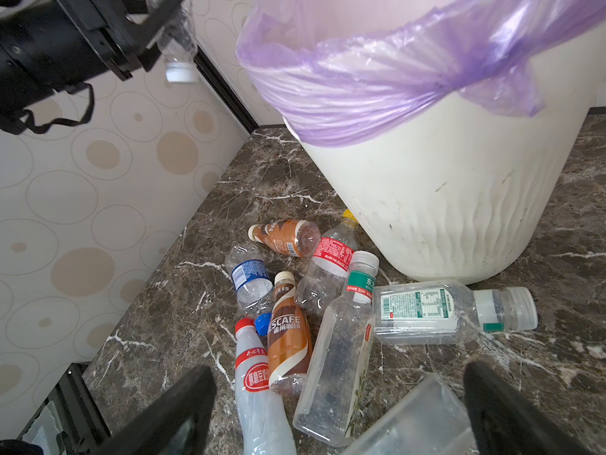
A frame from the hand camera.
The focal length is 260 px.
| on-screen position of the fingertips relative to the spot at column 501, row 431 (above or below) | above |
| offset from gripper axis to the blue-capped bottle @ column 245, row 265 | left 15.2 cm / down 15.9 cm |
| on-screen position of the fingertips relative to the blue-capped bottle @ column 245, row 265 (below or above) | below |
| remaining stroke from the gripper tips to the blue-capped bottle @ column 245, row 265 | 30.0 cm |
